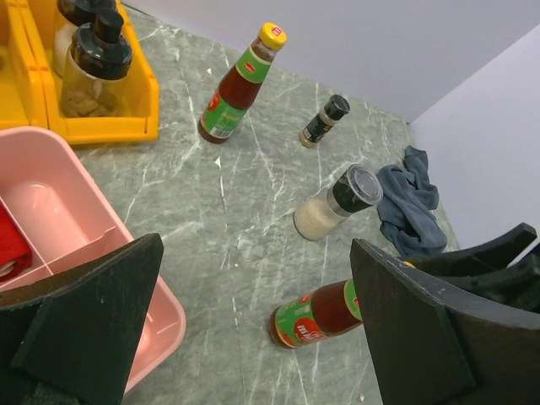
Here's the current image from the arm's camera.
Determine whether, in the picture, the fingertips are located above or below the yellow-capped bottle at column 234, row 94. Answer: In the picture, the fingertips are below the yellow-capped bottle at column 234, row 94.
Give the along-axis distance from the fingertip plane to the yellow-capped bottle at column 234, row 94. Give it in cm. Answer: That'd be 30.6 centimeters.
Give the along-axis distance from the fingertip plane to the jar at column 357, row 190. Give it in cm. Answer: That'd be 20.4 centimeters.
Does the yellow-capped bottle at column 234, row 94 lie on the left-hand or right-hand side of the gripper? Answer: Left.
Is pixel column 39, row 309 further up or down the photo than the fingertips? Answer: In the photo, pixel column 39, row 309 appears further down.
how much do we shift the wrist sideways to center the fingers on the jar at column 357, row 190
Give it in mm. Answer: Approximately 117 millimeters right.
